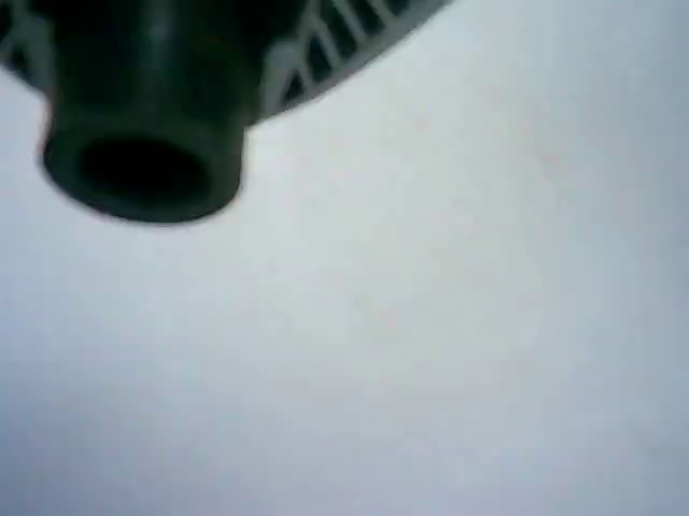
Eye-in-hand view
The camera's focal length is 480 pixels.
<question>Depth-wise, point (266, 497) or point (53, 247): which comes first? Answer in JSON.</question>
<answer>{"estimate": "point (53, 247)"}</answer>
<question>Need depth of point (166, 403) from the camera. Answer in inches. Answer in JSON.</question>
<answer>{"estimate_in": 8.2}</answer>
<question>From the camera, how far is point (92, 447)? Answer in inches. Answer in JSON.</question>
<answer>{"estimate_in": 8.3}</answer>
